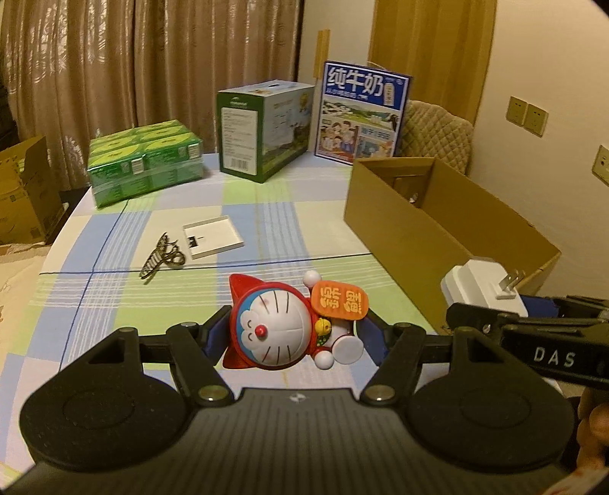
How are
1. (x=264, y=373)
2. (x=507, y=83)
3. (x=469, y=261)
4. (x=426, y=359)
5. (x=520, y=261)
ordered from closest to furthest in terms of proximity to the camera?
(x=426, y=359) → (x=469, y=261) → (x=264, y=373) → (x=520, y=261) → (x=507, y=83)

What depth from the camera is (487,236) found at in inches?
17.65

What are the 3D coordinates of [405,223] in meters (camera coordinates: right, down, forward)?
(0.149, -0.027, 0.375)

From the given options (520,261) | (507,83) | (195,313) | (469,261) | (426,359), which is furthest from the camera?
(507,83)

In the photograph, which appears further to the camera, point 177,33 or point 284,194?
point 177,33

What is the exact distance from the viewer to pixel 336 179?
27.07 inches

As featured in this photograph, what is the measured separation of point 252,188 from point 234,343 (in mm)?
526

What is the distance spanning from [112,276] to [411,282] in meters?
0.458

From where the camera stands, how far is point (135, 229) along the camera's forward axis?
0.474 metres

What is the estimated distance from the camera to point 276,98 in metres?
0.555

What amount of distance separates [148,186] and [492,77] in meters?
1.159

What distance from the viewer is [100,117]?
47.93 inches

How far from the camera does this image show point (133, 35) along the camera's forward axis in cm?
98.7

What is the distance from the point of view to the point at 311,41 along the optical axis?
1.091 metres

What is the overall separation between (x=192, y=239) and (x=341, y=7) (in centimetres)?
95.2

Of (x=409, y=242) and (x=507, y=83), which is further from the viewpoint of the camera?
(x=507, y=83)

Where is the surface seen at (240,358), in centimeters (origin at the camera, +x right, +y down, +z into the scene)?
(-2.8, 5.6, 12.9)

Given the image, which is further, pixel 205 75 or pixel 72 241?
pixel 205 75

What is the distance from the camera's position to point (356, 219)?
50.1 centimetres

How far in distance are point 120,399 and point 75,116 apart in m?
1.829

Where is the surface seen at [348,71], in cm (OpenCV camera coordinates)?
(12.8, -43.3, 61.8)

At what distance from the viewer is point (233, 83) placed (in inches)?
52.23

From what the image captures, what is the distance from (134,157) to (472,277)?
23.84 inches
